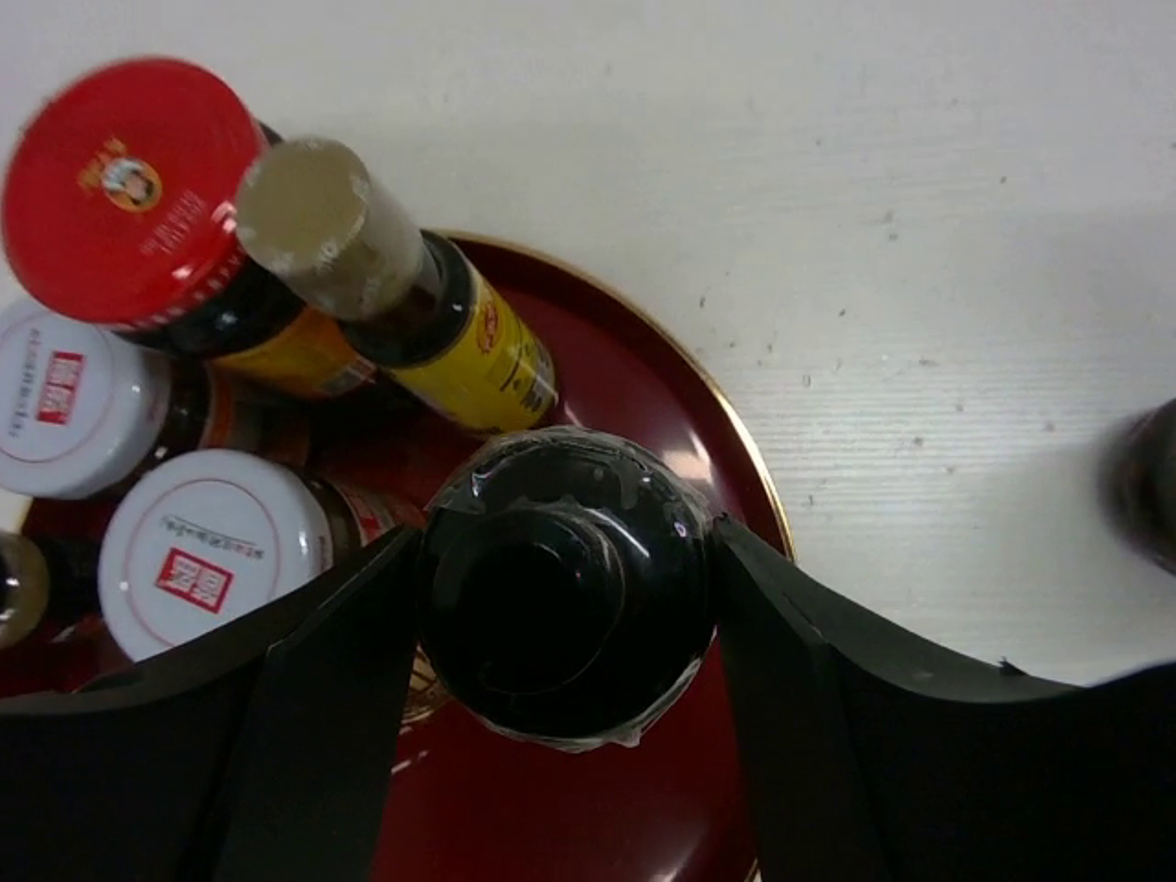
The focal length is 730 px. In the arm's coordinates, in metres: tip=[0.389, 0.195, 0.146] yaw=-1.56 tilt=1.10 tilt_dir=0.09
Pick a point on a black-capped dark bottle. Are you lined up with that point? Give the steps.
Black-capped dark bottle: pixel (561, 588)
Where the gripper would land if lowered vertically: (566, 540)
Error right in the picture ≈ 0.006 m
Error up in the picture ≈ -0.011 m
Picture right, in the arm's axes = (cos(yaw), sin(yaw)) = (cos(-1.56), sin(-1.56)) = (0.011, -1.000)
Picture up, in the arm's axes = (-sin(yaw), cos(yaw)) = (1.000, 0.011)
Move = error right * picture right + error up * picture up = 0.006 * (0.011, -1.000) + (-0.011) * (1.000, 0.011) = (-0.011, -0.006) m
Goal = tip + move = (0.389, 0.195) + (-0.011, -0.006) = (0.378, 0.189) m
Distance to move = sqrt((-0.011)^2 + (-0.006)^2) = 0.013 m
Lined up (within 0.02 m)? 0.013 < 0.02, so yes
